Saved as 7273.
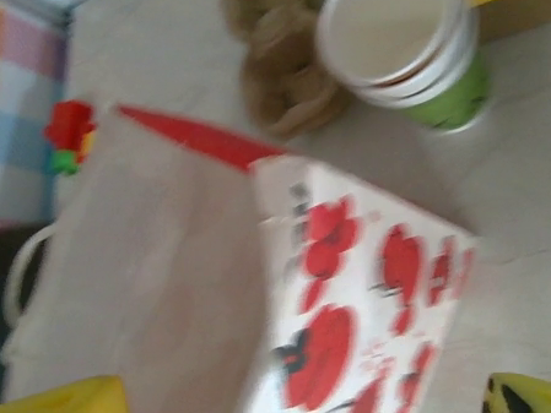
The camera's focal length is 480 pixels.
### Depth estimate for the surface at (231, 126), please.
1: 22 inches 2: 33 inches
1

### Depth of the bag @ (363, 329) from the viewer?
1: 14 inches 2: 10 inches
2

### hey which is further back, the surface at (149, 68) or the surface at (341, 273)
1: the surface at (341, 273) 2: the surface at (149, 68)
2

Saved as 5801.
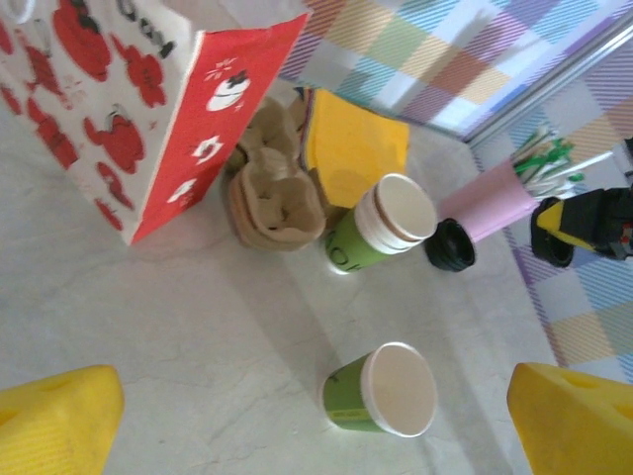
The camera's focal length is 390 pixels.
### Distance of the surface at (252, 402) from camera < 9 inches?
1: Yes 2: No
2

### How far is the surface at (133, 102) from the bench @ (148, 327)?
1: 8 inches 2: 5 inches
1

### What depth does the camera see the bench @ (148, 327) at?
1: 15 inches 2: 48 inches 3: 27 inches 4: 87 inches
1

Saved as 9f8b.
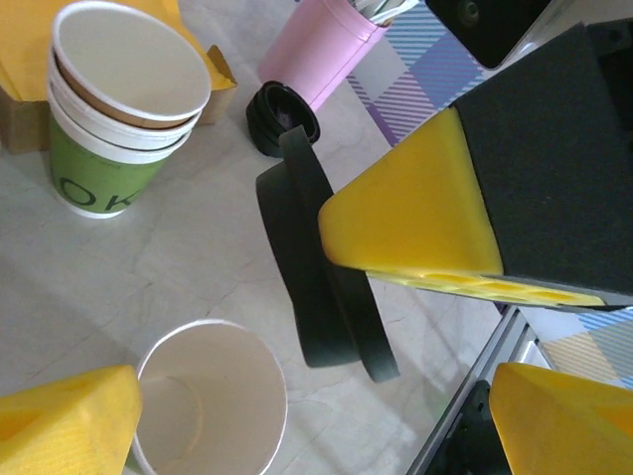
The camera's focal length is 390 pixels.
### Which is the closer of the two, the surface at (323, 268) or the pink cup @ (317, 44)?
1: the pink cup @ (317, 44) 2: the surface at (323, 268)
2

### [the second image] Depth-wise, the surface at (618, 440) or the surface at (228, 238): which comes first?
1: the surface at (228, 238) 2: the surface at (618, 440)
2

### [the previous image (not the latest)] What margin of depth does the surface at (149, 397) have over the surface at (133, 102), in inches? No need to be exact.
3 inches

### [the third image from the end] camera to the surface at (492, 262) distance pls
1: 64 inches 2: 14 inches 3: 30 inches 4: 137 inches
2

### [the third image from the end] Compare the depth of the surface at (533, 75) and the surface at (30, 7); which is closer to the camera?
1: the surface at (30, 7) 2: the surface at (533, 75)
2

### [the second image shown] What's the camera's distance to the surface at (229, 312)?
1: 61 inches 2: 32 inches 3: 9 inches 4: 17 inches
4

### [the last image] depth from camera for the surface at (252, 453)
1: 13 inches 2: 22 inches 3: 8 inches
3

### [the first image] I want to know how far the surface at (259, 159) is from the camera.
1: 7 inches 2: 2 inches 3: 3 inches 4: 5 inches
1

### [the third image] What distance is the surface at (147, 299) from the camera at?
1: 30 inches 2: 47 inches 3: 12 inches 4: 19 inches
3

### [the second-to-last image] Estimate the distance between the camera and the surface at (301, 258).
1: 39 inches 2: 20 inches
2

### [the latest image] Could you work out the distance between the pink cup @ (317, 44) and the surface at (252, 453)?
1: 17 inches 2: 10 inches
1

